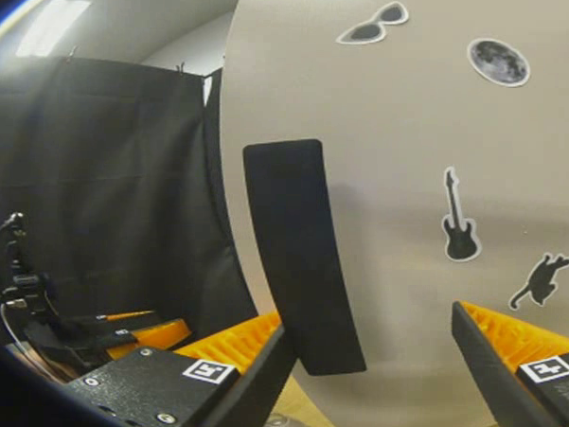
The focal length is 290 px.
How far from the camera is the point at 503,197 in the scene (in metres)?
0.12

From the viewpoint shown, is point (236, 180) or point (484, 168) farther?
point (236, 180)

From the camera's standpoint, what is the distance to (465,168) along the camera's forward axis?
0.13 meters

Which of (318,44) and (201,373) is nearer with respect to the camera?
(201,373)

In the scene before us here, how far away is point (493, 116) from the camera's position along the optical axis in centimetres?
11.9

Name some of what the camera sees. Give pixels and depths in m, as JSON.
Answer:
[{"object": "cabinet door", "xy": [453, 158], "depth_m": 0.131}]

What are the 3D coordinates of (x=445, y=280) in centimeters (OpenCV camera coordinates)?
(8.8, 4.4, 13.9)

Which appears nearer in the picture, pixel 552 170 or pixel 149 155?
pixel 552 170

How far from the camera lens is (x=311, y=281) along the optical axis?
127 mm

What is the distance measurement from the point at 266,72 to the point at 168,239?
84.2 centimetres

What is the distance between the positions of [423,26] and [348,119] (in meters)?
0.09

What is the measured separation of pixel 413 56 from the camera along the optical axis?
0.431 ft

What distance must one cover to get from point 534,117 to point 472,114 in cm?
4.2

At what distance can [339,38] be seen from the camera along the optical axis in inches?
5.73

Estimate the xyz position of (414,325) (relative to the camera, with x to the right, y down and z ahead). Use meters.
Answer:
(0.073, 0.078, 0.148)

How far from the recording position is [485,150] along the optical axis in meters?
0.12

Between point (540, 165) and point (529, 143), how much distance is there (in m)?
0.02

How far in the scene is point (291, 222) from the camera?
0.12 metres
